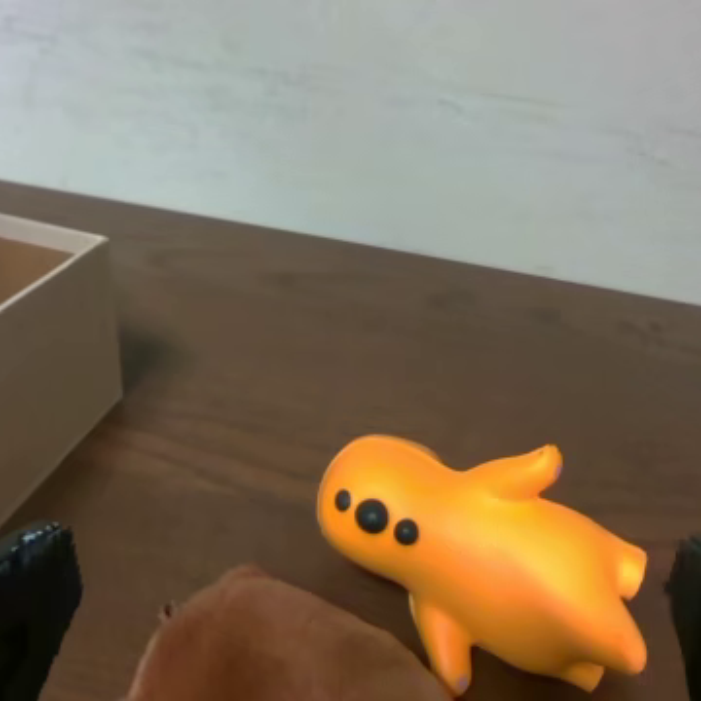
Input: Estimate the gripper-frame move that brings the fingertips to the brown soft toy seen at (254, 643). In cm, please. No need to be exact.
Output: 4cm to the left, 9cm down and 7cm forward.
Input: In this wrist-cam shot, is the orange toy seen at (515, 571) right of the fingers? (yes/no)
Output: Yes.
Input: Where along the depth axis is the orange toy seen at (515, 571), counting from the camera in cm? No need to be exact.
Output: About 24cm.
